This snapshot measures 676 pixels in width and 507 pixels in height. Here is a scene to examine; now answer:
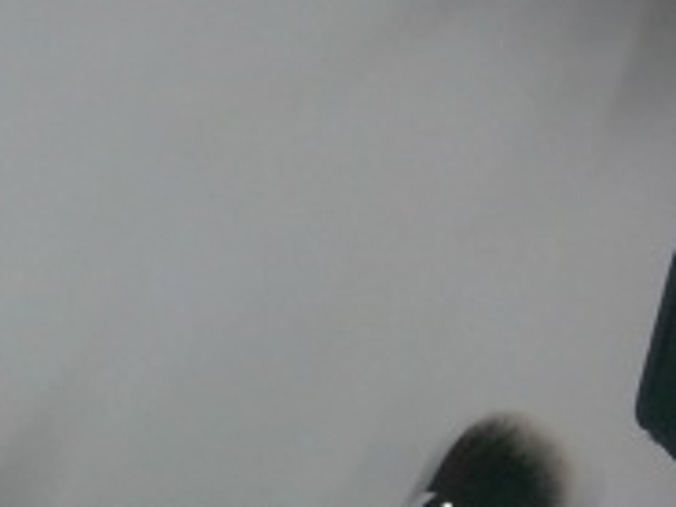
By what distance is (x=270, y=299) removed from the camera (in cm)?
26.5

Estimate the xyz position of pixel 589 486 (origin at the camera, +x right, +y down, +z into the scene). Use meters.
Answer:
(0.066, 0.062, 0.224)

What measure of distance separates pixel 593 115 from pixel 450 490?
0.19 meters

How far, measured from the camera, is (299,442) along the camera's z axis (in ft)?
0.75

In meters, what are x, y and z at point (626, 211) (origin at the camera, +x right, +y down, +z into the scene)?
(0.097, -0.014, 0.298)

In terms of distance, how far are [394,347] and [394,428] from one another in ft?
0.10

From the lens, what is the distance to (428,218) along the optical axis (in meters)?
0.29

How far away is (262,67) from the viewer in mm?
358

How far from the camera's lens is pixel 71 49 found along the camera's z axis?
369mm

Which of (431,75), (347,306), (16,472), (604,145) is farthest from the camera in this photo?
(431,75)

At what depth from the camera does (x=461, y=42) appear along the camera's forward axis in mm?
371

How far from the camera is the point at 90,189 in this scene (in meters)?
0.30

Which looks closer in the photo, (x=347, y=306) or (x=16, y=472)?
(x=16, y=472)

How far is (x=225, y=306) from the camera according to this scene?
0.26 metres

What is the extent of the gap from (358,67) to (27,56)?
15.5 centimetres

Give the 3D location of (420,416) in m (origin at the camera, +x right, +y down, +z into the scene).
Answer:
(0.023, 0.047, 0.236)

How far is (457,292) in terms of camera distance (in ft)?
0.89

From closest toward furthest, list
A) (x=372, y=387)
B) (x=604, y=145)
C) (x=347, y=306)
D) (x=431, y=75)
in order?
(x=372, y=387) < (x=347, y=306) < (x=604, y=145) < (x=431, y=75)

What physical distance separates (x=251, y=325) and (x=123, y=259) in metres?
0.06

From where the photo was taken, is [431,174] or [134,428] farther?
[431,174]

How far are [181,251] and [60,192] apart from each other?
6.0 centimetres

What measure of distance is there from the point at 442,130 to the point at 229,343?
132 mm

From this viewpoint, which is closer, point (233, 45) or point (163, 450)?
point (163, 450)
